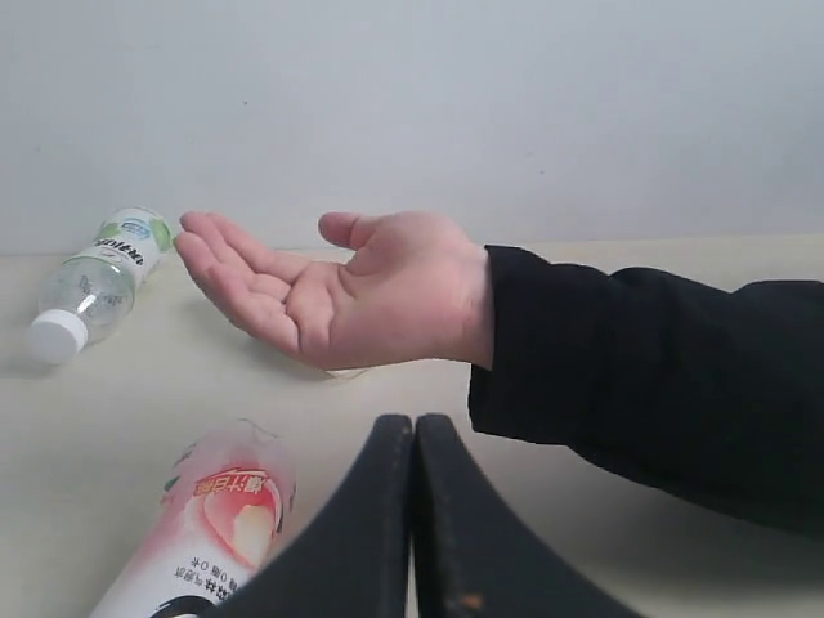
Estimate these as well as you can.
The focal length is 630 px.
Let me know whether the bottle at pixel [86, 296] exceeds 12cm in width.
Options: No | Yes

No

How far off is the bottle at pixel [86, 296] from whoever took this picture?
Options: 30.2cm | 166.0cm | 53.3cm | 94.1cm

53.3cm

